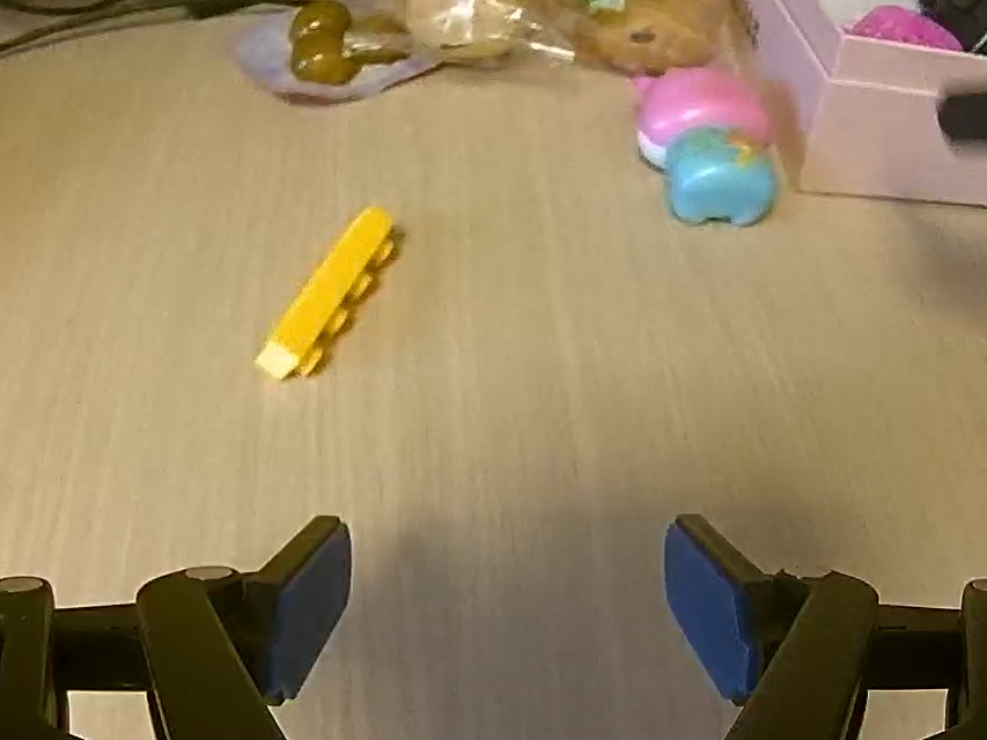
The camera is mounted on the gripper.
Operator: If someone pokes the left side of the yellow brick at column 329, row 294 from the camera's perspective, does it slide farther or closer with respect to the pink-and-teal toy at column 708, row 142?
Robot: closer
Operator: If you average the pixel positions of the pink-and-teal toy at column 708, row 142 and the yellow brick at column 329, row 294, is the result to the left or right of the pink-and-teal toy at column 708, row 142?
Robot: left
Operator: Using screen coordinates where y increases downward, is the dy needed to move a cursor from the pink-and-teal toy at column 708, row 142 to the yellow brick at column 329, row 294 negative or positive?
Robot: positive
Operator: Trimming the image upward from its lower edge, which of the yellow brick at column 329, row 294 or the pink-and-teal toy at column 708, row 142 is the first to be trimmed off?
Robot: the yellow brick
